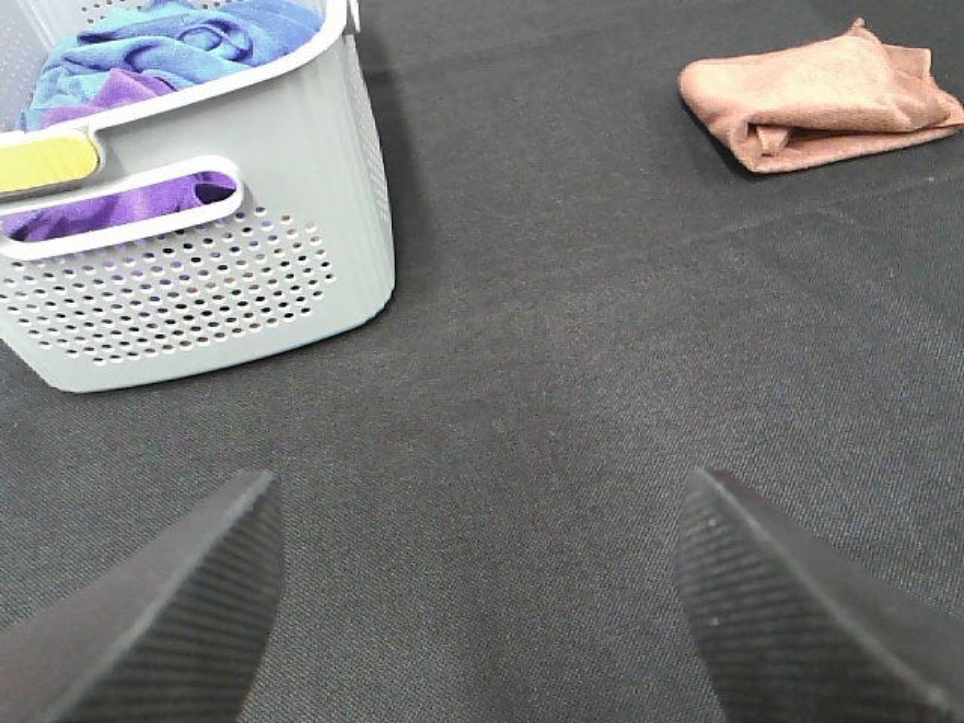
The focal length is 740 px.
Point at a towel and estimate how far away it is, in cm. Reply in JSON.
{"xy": [820, 95], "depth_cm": 54.3}
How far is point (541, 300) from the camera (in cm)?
48.4
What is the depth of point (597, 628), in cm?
35.0
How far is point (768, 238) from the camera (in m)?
0.49
